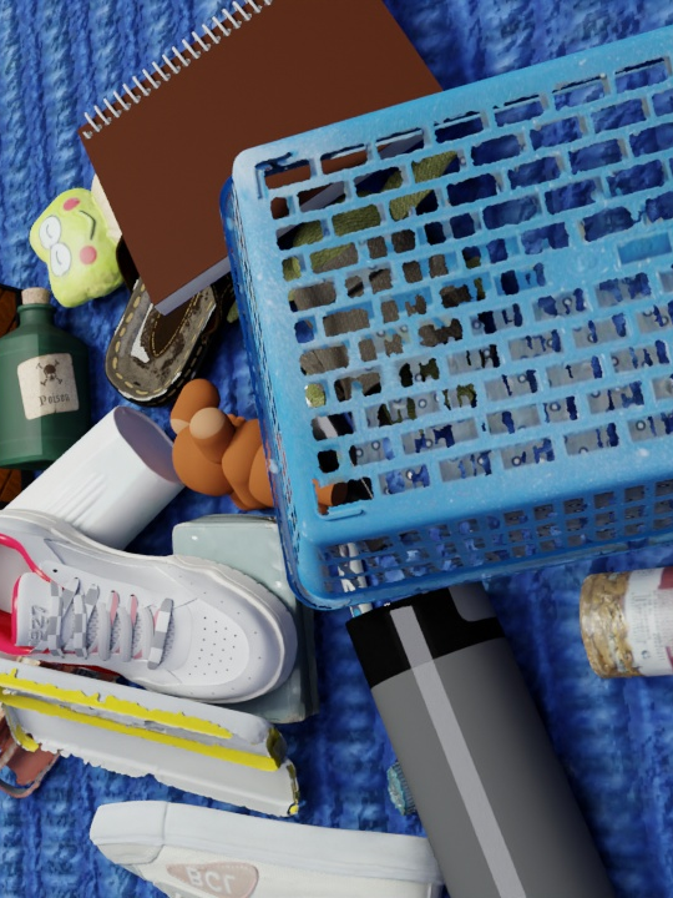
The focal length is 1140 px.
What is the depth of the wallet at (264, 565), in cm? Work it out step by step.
Edge pixels: (222, 513), (294, 723)
Real size across the line of sight ~ 14.2 cm
Size in the image = sqrt((294 - 222)**2 + (723 - 513)**2) = 222 px
Depth = focal length * real size / size in the image = 1140 * 14.2 / 222 = 72.9 cm
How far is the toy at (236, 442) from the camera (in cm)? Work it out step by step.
Edge pixels: (184, 385), (339, 503)
Real size across the line of sight ~ 12.3 cm
Size in the image = sqrt((339 - 184)**2 + (503 - 385)**2) = 195 px
Depth = focal length * real size / size in the image = 1140 * 12.3 / 195 = 71.9 cm
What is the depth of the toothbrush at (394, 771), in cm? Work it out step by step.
Edge pixels: (347, 543), (408, 817)
Real size across the line of sight ~ 17.2 cm
Size in the image = sqrt((408 - 347)**2 + (817 - 543)**2) = 281 px
Depth = focal length * real size / size in the image = 1140 * 17.2 / 281 = 69.8 cm
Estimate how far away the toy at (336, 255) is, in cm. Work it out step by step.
Edge pixels: (450, 151), (326, 436)
Real size across the line of sight ~ 18.6 cm
Size in the image = sqrt((450 - 326)**2 + (436 - 151)**2) = 311 px
Depth = focal length * real size / size in the image = 1140 * 18.6 / 311 = 68.2 cm
